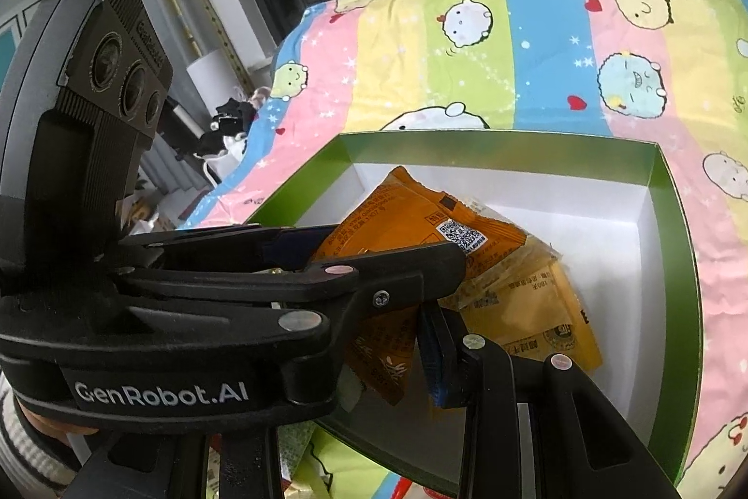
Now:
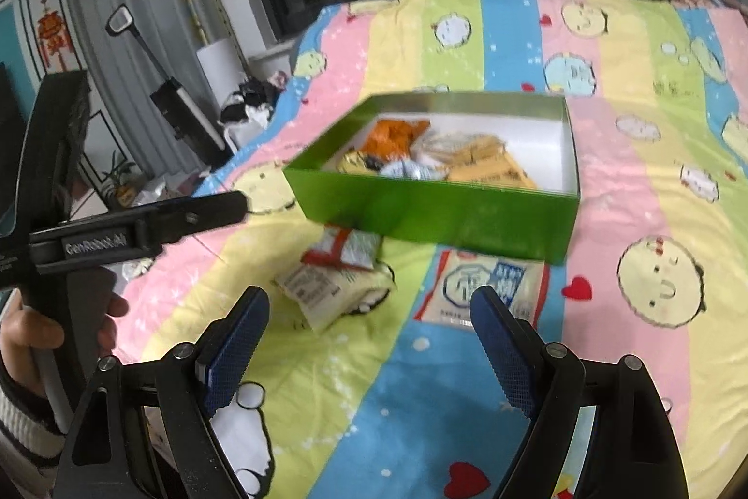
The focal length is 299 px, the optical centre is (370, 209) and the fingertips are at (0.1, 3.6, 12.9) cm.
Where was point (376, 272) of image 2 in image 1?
[298, 477]
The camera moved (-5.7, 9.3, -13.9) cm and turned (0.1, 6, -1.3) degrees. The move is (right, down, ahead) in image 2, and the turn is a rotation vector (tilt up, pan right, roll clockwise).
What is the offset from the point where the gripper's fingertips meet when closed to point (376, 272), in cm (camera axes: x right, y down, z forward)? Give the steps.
Same point in image 1: (298, 477)
Lens distortion: too large to triangulate
Depth ≈ 23.8 cm
Right of the camera = (x - centre x) × depth / focal length = (376 - 370) × 23.8 / 299 = 0.5 cm
Down from the camera = (y - centre y) × depth / focal length = (272 - 209) × 23.8 / 299 = 5.0 cm
Offset = (right, down, depth) - fingertips = (0.5, 5.0, 23.8) - (0.1, 3.6, 12.9) = (0.4, 1.4, 10.9) cm
Between the fingers? no
